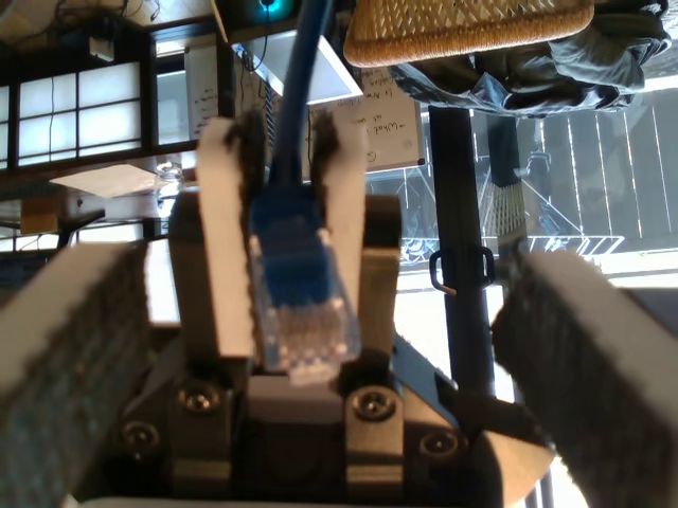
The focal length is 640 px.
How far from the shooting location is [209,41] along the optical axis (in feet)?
8.240

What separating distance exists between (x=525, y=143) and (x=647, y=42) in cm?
113.1

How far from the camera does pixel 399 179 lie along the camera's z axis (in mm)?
2580

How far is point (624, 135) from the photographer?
2788mm

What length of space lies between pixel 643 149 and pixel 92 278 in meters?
3.035

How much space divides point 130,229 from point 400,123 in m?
1.067

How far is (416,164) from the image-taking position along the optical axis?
2316mm

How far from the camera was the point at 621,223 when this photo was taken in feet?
9.043

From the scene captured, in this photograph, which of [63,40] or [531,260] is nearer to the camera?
[531,260]

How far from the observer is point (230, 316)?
108mm

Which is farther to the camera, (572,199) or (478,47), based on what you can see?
(572,199)

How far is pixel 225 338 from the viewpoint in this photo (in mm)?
109

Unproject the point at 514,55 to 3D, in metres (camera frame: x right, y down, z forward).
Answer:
(0.495, -0.564, 1.807)

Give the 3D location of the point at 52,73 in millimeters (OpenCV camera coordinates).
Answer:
(-1124, -732, 2575)

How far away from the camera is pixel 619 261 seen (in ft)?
9.008

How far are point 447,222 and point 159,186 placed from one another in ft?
3.789

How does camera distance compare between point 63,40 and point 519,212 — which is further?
point 519,212
